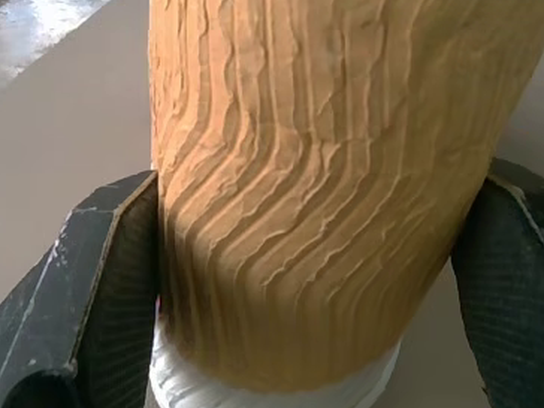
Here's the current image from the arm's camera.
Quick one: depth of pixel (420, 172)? ~66 millimeters
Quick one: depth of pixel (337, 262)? ~73 millimeters
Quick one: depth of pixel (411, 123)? ~62 millimeters
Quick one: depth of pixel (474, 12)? ~57 millimeters
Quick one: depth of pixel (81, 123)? ~151 millimeters
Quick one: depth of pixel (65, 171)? ~138 millimeters
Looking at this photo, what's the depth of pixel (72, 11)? ~192 millimeters
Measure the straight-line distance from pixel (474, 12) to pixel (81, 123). ~117 millimeters
